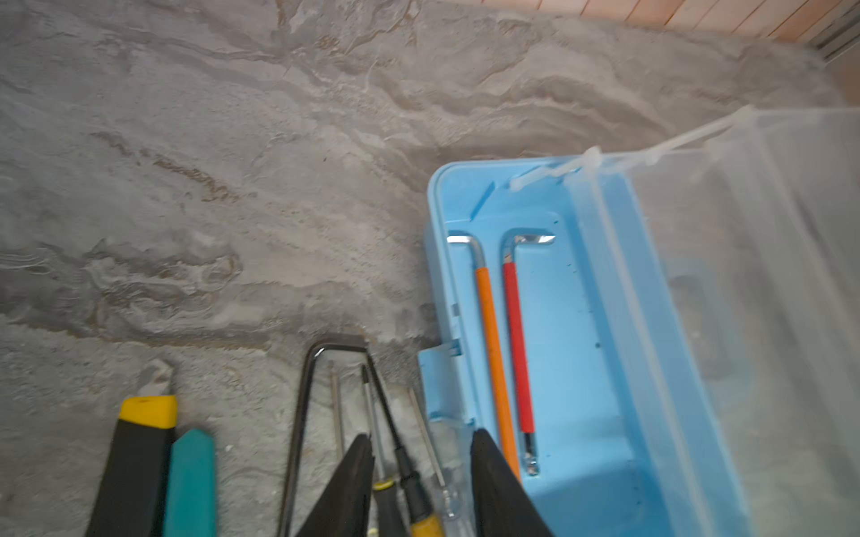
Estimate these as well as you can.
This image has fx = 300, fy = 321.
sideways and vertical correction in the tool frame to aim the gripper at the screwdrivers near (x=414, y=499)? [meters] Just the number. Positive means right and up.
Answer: (-0.002, -0.126)
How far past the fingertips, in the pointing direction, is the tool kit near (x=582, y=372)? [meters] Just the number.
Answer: 0.132
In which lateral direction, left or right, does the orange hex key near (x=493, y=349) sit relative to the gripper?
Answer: right
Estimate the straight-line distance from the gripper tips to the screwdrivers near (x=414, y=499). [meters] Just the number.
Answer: 0.138
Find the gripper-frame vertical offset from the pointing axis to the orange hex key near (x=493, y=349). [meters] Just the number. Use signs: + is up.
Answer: -0.068
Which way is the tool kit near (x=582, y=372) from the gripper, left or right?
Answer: right
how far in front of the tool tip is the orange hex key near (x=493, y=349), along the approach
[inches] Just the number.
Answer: 5.1
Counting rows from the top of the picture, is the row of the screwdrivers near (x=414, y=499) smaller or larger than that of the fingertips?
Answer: larger
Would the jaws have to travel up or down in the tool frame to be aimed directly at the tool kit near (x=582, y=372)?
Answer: down
